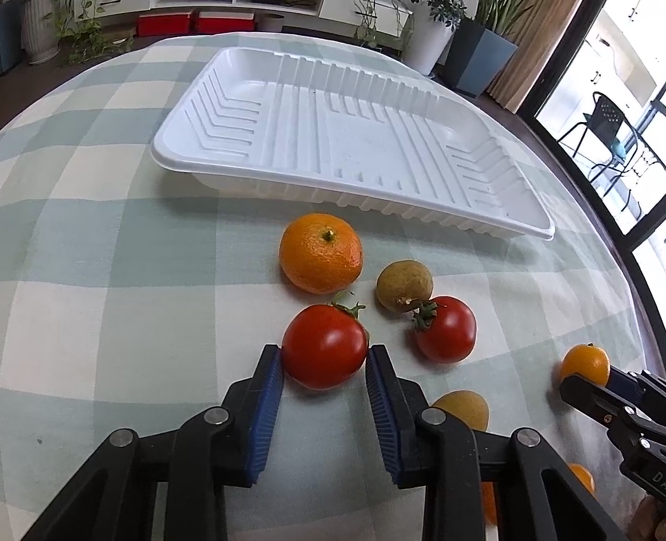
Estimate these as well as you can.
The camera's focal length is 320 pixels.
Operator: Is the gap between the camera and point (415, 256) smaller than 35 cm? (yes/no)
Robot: yes
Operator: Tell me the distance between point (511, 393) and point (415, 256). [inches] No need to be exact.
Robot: The distance separating point (511, 393) and point (415, 256) is roughly 4 in.
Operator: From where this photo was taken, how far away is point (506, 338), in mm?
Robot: Point (506, 338) sits 181 mm from the camera.
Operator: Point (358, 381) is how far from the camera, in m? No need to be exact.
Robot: Measured from the camera, point (358, 381) is 0.14 m away.
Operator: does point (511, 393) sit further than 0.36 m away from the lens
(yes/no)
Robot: no
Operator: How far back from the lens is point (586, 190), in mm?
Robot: The depth of point (586, 190) is 1834 mm.
